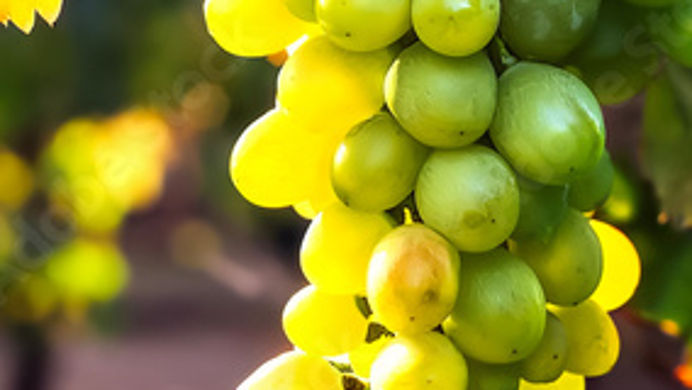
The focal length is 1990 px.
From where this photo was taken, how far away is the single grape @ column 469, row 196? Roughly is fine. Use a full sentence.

The range from the camera to the single grape @ column 469, row 196 is 0.31 m.

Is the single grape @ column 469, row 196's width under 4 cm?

yes

